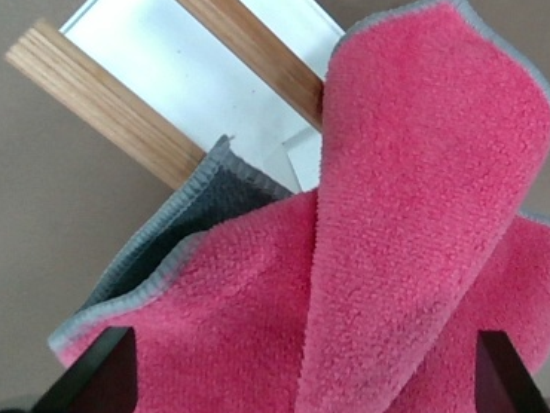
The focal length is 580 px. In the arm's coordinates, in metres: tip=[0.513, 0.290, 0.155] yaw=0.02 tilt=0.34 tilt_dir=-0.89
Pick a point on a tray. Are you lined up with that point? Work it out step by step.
Tray: at (183, 57)
Where the gripper would land: (306, 333)
Gap right in the picture ≈ -0.035 m
Gap up in the picture ≈ 0.048 m
Picture right, in the arm's axes = (cos(yaw), sin(yaw)) = (cos(0.02), sin(0.02)) = (1.000, 0.020)
Picture up, in the arm's axes = (-sin(yaw), cos(yaw)) = (-0.020, 1.000)
Move = gap right × picture right + gap up × picture up = -0.035 × (1.000, 0.020) + 0.048 × (-0.020, 1.000) = (-0.036, 0.047) m
Goal = tip + move = (0.513, 0.290) + (-0.036, 0.047) = (0.477, 0.337) m
Distance to move = √((-0.036)² + 0.047²) = 0.059 m
Lined up (within 0.02 m)? 0.059 ≥ 0.02, so no
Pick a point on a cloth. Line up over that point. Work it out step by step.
Cloth: at (385, 266)
Where the gripper would land: (306, 333)
Gap right in the picture ≈ 0.025 m
Gap up in the picture ≈ 0.015 m
Picture right, in the arm's axes = (cos(yaw), sin(yaw)) = (cos(0.02), sin(0.02)) = (1.000, 0.020)
Picture up, in the arm's axes = (-sin(yaw), cos(yaw)) = (-0.020, 1.000)
Move = gap right × picture right + gap up × picture up = 0.025 × (1.000, 0.020) + 0.015 × (-0.020, 1.000) = (0.025, 0.015) m
Goal = tip + move = (0.513, 0.290) + (0.025, 0.015) = (0.538, 0.305) m
Distance to move = √(0.025² + 0.015²) = 0.029 m
Lined up already (within 0.02 m)? 0.029 ≥ 0.02, so no
